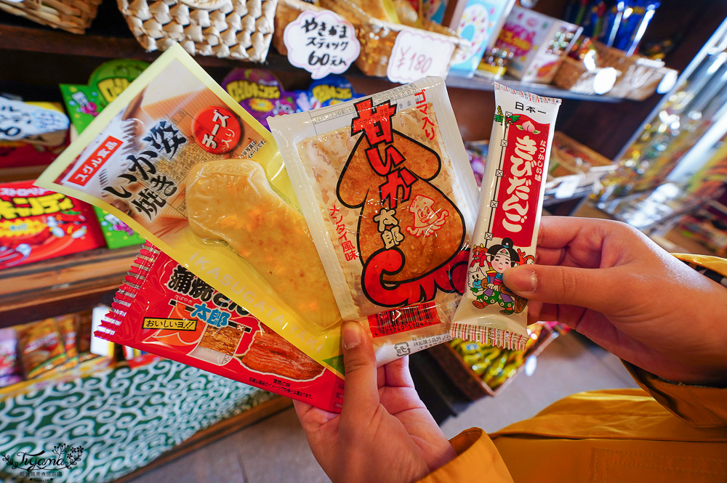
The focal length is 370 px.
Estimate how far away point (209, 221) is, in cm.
37.6
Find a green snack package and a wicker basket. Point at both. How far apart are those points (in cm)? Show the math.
Green snack package: pixel (116, 230), depth ~ 45.7 cm
Wicker basket: pixel (632, 72), depth ~ 71.1 cm
Difference across the image ~ 88.3 cm
Depth difference = 71.1 - 45.7 = 25.4 cm
Total distance = sqrt(difference across the image**2 + depth difference**2) = sqrt(88.3**2 + 25.4**2) = 91.9 cm
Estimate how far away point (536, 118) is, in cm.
41.2
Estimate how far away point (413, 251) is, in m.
0.41
